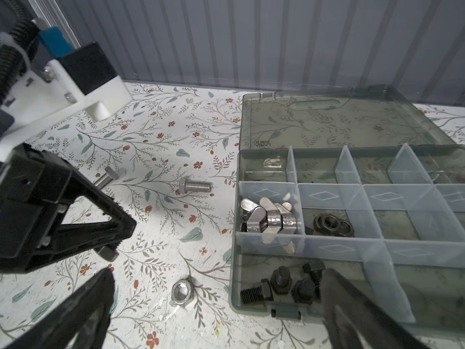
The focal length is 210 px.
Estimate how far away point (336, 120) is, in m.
0.400
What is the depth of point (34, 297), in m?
0.273
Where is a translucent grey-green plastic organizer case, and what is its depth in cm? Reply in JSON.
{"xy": [431, 211], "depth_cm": 23.3}
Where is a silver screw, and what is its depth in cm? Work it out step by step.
Position in the image: (198, 186)
Edges: (179, 185), (211, 185)
Apparent size = 211 − 179 = 32 px
Physical size ≈ 5.2 cm
Distance from the camera = focal length × physical size / apparent size = 210 × 5.2 / 32 = 34.1 cm
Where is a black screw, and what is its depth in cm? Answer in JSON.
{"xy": [281, 280], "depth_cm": 22.0}
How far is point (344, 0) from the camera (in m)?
0.364
